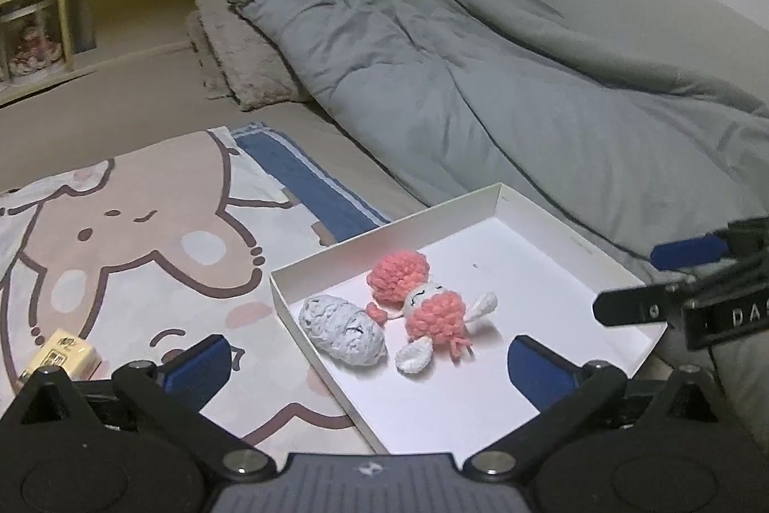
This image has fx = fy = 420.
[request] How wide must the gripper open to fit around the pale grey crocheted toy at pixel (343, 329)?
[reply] Approximately 50 mm.
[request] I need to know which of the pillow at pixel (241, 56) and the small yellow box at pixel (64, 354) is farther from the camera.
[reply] The pillow.
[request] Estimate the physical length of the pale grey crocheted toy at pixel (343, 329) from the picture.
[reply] Approximately 83 mm.
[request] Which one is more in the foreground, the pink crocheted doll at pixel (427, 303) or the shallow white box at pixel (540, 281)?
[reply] The pink crocheted doll.
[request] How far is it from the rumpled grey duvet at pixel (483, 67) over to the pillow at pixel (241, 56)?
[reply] Approximately 492 mm.
